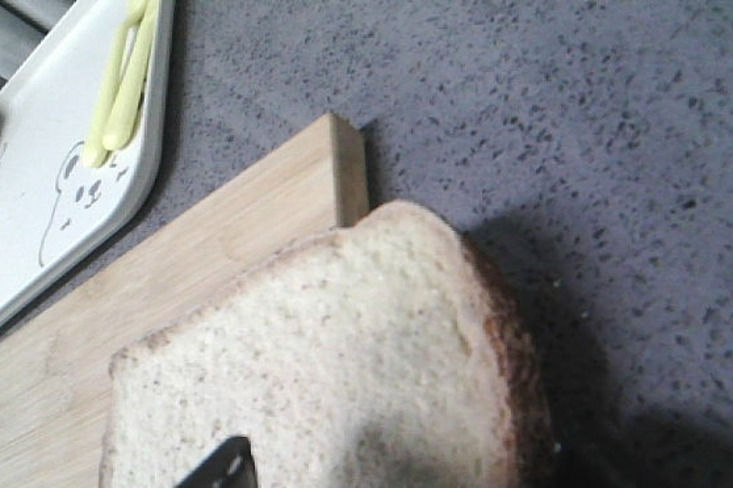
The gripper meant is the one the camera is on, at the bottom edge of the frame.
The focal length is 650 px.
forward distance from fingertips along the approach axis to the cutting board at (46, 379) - 15.3 cm
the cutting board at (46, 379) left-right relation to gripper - left
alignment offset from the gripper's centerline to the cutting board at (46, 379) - 15.7 cm to the left / 6.1 cm down
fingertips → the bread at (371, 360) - 3.3 cm
